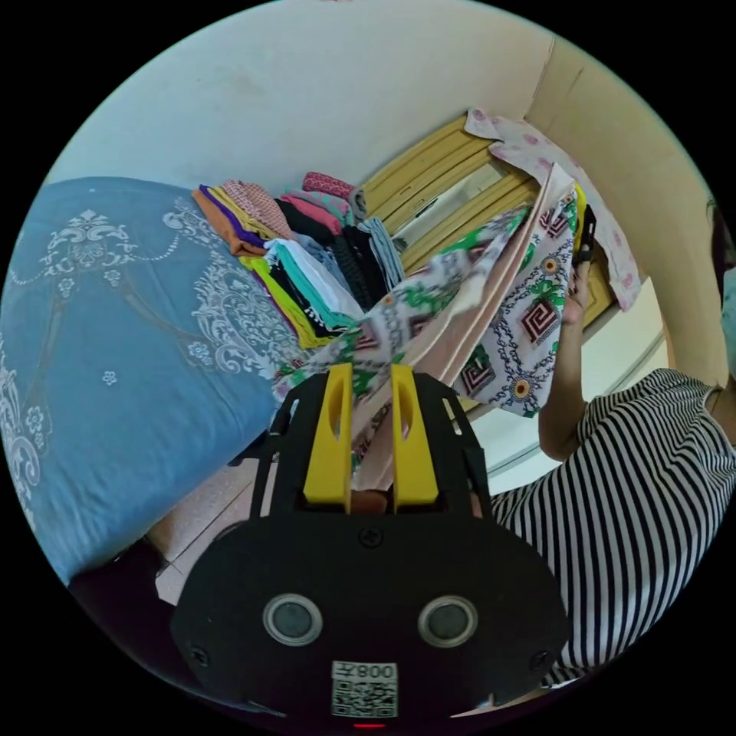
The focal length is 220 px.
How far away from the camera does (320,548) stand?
4.4 centimetres

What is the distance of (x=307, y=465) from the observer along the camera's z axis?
2.72 inches

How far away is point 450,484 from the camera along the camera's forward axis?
0.064 m

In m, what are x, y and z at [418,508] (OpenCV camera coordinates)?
(0.016, 0.044, 0.062)

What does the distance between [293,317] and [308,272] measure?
18.8 cm

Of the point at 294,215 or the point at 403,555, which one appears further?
the point at 294,215

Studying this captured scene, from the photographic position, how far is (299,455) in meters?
0.072

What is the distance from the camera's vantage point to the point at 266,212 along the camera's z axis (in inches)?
30.23

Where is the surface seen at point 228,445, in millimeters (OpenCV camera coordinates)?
(-303, 154, 386)

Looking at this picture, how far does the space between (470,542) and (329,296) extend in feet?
2.714

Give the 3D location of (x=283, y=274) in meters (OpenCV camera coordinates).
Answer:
(-0.333, -0.375, 0.732)

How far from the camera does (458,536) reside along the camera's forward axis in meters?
0.046

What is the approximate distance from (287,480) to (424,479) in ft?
0.150

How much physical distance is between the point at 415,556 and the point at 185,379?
487mm

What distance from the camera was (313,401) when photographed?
9.4 centimetres

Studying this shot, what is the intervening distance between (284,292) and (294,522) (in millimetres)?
821

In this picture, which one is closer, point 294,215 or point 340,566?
point 340,566

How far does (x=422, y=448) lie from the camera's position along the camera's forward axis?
0.250 feet

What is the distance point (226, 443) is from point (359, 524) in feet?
1.504

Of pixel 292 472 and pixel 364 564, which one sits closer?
pixel 364 564

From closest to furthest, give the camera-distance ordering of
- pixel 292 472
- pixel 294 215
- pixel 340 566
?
pixel 340 566 → pixel 292 472 → pixel 294 215

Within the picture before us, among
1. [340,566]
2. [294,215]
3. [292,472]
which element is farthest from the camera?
[294,215]

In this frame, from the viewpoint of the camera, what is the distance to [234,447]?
40.3cm
